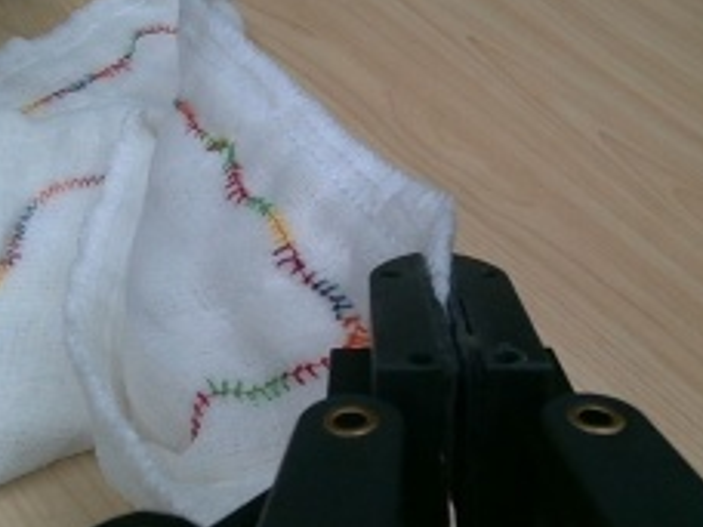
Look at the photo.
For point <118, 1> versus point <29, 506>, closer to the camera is point <29, 506>.
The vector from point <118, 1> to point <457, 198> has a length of 15.6 centimeters.
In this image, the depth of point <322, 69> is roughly 27.7 centimeters.
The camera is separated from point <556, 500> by 6.6 centimeters.
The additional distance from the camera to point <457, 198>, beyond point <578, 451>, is 18.3 centimeters.
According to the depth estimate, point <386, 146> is 25.6 centimeters from the camera.
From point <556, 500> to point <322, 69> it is 23.7 centimeters.
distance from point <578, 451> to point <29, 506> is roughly 14.5 centimeters
